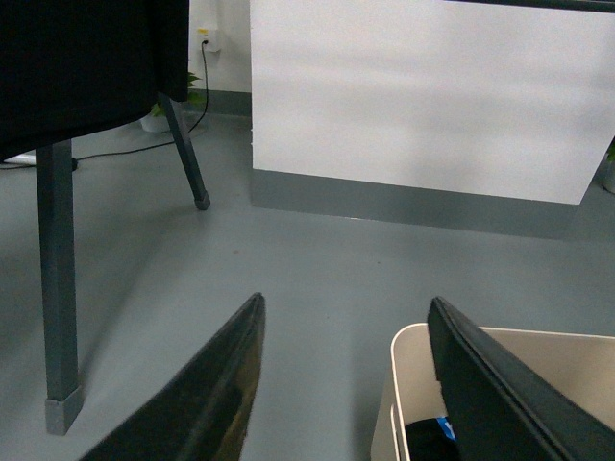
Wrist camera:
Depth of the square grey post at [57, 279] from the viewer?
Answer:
0.530 metres
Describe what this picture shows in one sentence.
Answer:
A gripper's two dark fingers reach over a grey floor towards an open beige bin, with a black-draped piece of furniture on angular legs at the left and a large white panel hanging in the background.
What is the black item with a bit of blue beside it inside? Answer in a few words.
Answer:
An open beige bin
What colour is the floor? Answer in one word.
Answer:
Grey
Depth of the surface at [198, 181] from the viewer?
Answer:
1.082 metres
